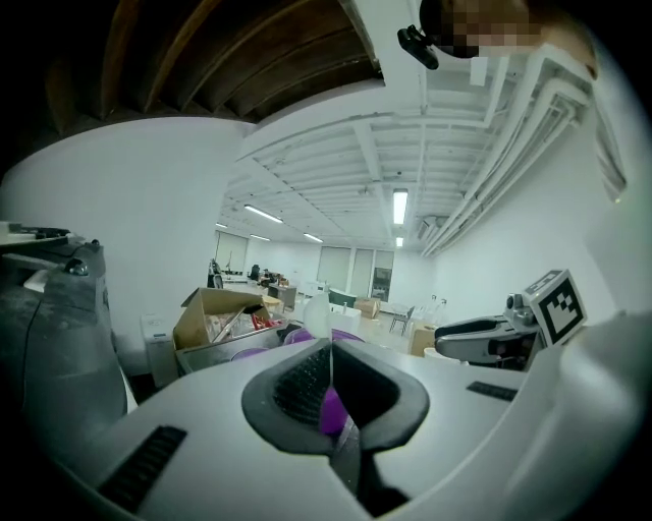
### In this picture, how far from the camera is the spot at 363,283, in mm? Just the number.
4991

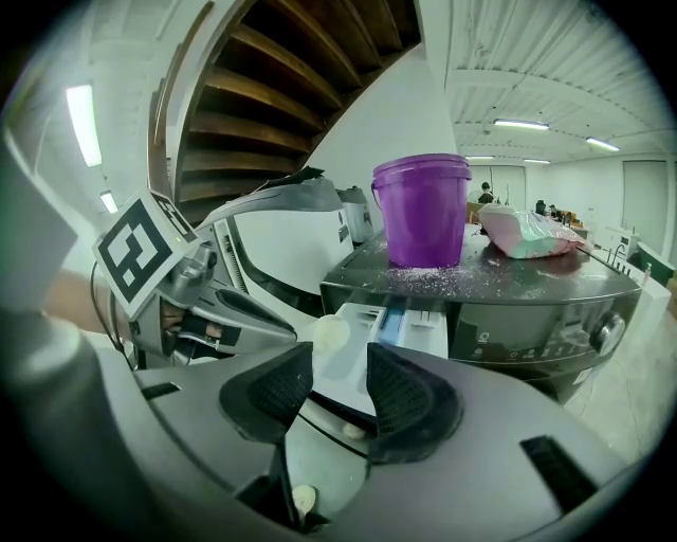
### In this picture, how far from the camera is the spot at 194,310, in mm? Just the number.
90

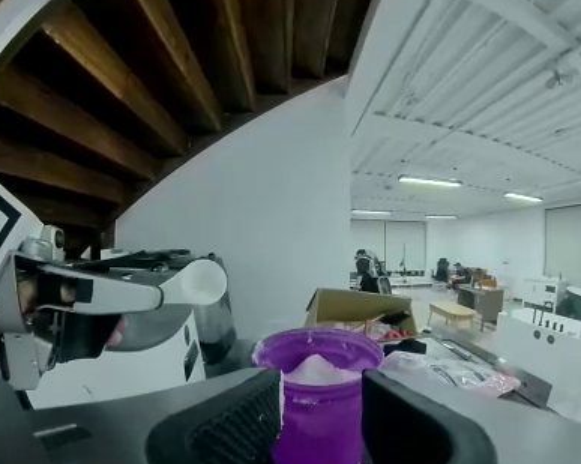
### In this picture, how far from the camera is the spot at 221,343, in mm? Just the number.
1073

